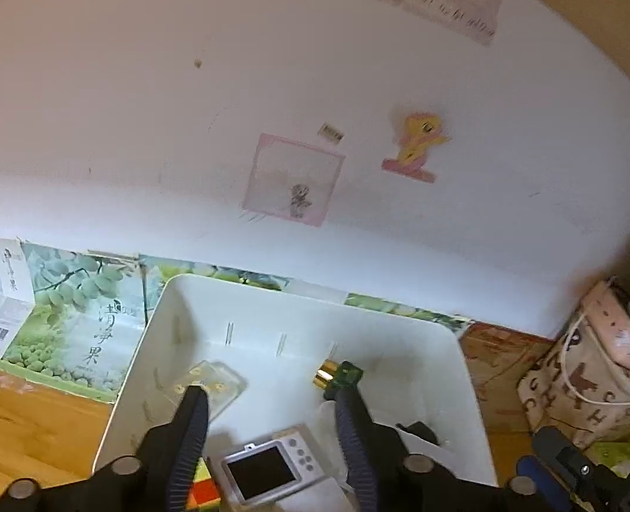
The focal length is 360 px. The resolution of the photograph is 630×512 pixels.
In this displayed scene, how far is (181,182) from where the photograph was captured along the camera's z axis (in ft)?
0.950

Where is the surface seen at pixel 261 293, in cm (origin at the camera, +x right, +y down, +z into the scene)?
(-5.2, 3.7, 35.2)

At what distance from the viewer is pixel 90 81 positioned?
0.755 feet

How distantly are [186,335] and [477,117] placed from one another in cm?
35.9

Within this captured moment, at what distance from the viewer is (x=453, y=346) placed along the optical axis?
1.197 feet

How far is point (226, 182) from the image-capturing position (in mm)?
293

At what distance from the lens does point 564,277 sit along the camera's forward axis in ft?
1.190

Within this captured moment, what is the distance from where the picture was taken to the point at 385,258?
0.341 meters

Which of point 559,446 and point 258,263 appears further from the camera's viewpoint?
point 258,263

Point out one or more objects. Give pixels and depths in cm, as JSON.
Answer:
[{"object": "white bin", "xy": [463, 382], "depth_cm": 32.7}]

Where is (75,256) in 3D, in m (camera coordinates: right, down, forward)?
(-0.245, -0.006, 0.316)

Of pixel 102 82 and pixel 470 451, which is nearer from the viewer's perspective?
pixel 102 82

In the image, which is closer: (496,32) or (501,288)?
(496,32)

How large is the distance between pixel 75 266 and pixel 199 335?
0.159 m

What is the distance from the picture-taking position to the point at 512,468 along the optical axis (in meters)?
0.342

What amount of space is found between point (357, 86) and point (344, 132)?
3.9 centimetres

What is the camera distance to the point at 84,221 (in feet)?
0.977

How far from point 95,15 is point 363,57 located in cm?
21.1
